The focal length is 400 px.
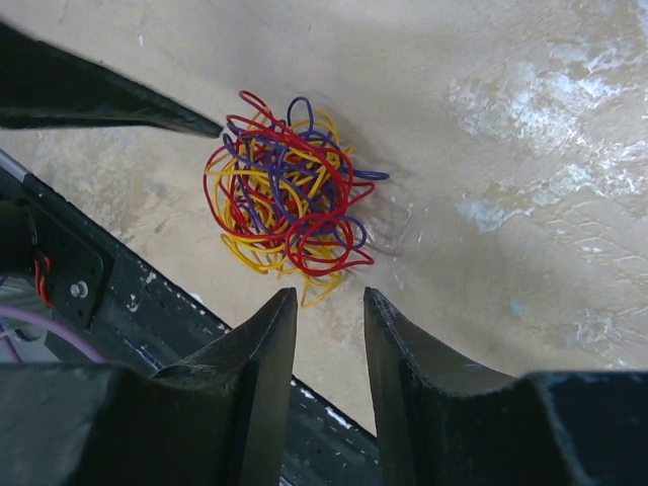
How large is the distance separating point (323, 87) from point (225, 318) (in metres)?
0.161

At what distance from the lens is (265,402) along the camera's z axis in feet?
0.273

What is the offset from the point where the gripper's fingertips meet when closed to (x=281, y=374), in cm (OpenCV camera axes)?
(-1.2, 1.6, -4.1)

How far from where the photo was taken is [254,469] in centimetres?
7.4

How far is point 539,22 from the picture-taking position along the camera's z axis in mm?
177

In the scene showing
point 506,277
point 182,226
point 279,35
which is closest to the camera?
point 506,277

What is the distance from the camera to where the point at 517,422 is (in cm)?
3.4

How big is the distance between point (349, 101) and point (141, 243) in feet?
0.621

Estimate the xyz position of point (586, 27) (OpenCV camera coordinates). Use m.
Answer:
(0.110, -0.095, 0.169)

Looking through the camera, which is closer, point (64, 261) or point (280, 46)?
point (280, 46)

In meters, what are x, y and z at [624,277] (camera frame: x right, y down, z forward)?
(0.128, 0.013, 0.173)

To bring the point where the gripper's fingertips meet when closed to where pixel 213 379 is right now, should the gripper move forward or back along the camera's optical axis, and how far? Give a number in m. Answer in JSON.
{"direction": "back", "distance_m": 0.083}

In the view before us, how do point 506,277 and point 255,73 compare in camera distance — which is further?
point 255,73

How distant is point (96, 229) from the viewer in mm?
315

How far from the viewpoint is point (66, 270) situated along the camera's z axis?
12.74 inches

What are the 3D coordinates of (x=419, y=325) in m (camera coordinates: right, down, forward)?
(0.047, 0.041, 0.214)

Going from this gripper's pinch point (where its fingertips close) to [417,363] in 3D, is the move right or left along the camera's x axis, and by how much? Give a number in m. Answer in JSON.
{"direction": "right", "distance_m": 0.018}

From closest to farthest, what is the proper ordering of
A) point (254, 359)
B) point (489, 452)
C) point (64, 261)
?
point (489, 452), point (254, 359), point (64, 261)

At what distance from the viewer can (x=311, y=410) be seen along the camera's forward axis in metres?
0.246

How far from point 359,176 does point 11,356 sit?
383 millimetres

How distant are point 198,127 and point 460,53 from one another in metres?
0.129

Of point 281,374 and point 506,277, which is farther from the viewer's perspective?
point 506,277

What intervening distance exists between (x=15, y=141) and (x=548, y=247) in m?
0.429

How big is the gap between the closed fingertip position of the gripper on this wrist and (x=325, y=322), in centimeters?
9.3

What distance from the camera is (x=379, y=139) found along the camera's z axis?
0.699 feet

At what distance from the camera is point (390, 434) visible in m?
0.083

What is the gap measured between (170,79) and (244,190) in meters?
0.129
